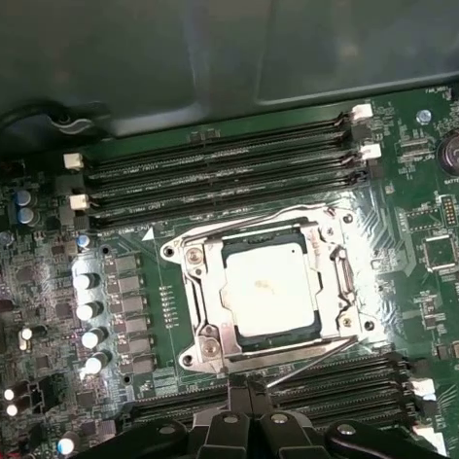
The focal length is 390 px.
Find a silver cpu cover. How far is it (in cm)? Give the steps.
Location: (266, 277)
Opposite edges: (187, 302), (352, 274)
Span in the image = √((352 − 187)² + (302 − 274)²) = 167 px
Physical span ≈ 8.4 cm
Distance = focal length × physical span ÷ span in the image = 390 × 8.4 ÷ 167 = 19.6 cm
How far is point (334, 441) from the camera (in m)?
0.10
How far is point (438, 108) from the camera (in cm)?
20.6
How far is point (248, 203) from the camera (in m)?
0.20
